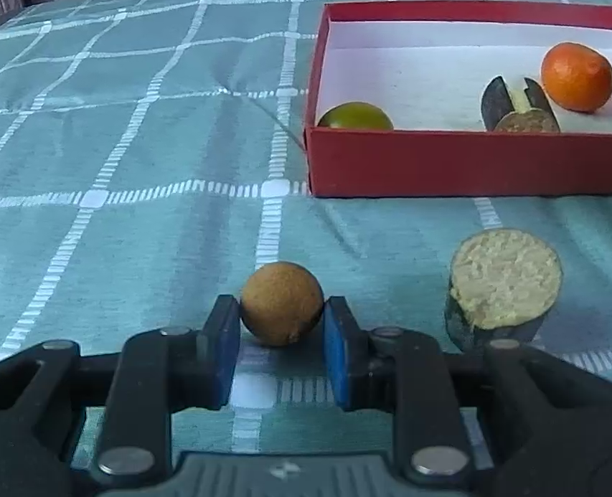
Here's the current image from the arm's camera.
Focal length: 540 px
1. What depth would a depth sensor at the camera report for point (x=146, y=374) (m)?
roughly 0.088 m
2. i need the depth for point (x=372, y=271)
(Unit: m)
roughly 0.196 m
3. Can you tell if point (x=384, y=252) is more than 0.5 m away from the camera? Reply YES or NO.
NO
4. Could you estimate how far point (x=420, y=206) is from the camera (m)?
roughly 0.221 m
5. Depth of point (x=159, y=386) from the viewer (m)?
roughly 0.084 m
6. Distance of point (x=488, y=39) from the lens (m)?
roughly 0.345 m
